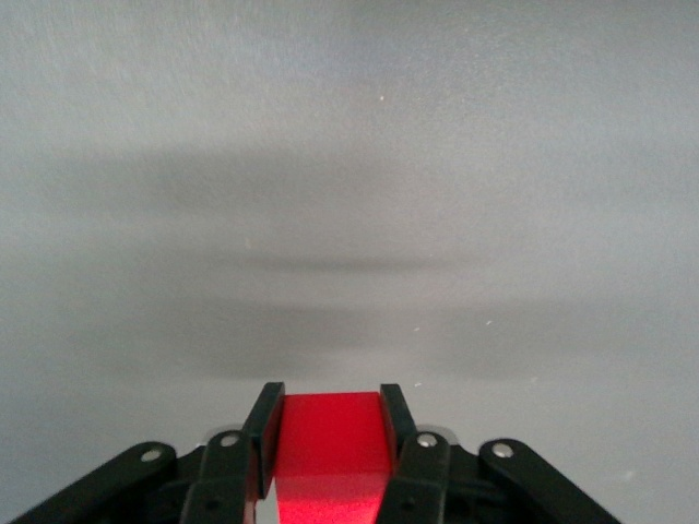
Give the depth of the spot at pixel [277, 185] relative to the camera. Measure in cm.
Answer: approximately 22.3cm
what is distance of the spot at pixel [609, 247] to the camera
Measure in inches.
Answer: approximately 9.1in
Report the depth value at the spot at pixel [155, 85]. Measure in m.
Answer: approximately 0.207m
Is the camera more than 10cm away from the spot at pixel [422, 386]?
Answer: yep
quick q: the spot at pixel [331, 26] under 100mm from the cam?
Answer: nope
